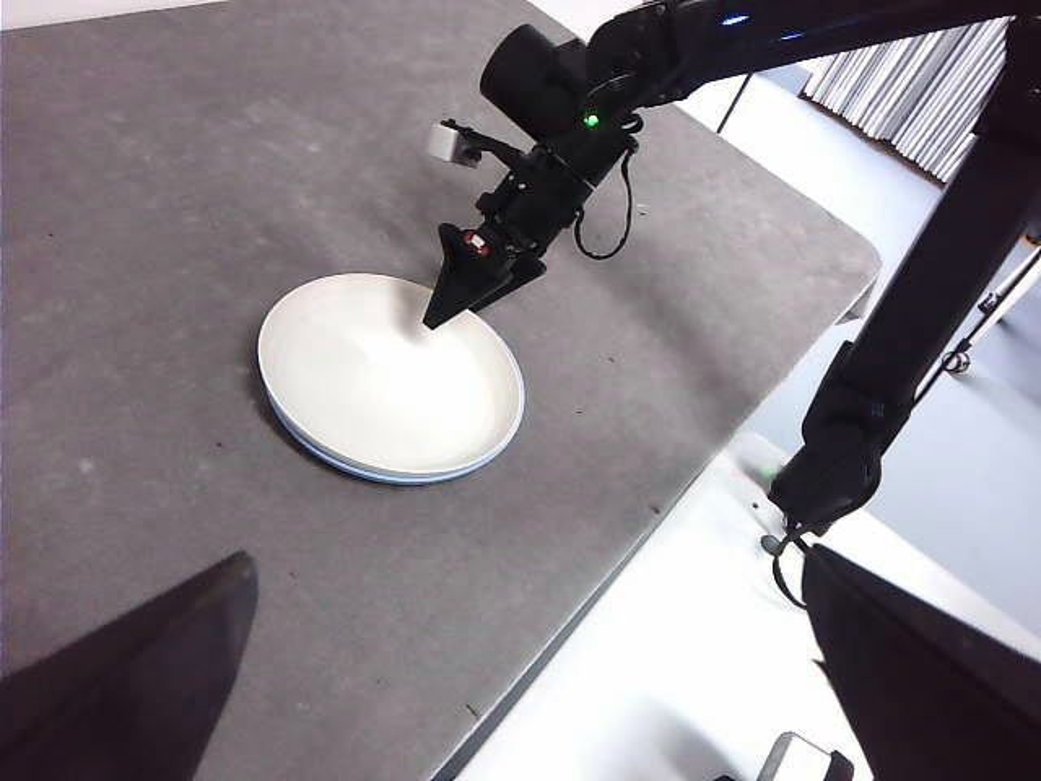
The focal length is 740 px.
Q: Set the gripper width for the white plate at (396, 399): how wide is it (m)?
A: Approximately 0.204 meters.
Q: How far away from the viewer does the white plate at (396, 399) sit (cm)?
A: Approximately 57.4 centimeters.
